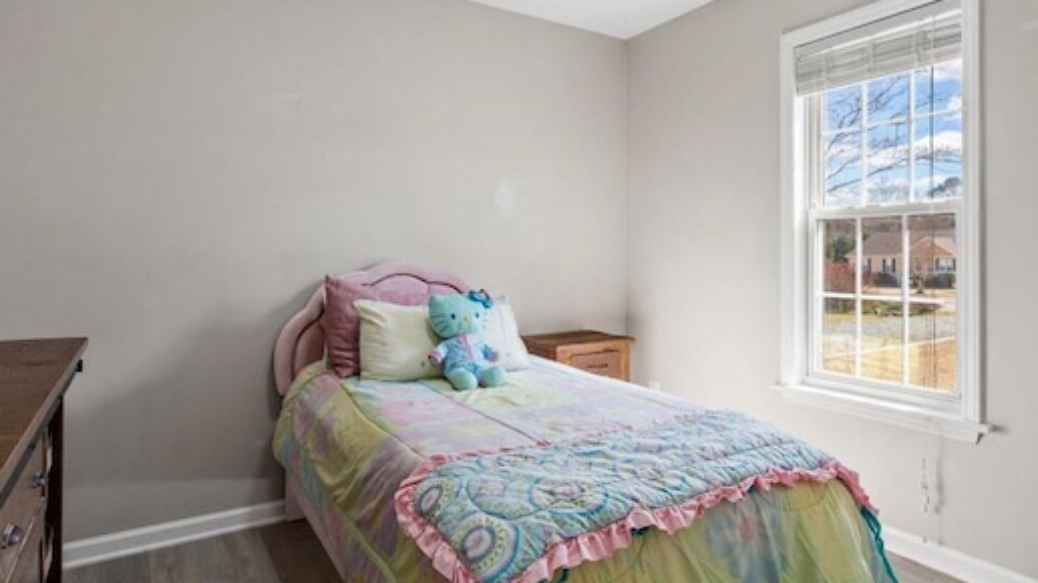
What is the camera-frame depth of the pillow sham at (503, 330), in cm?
288.1
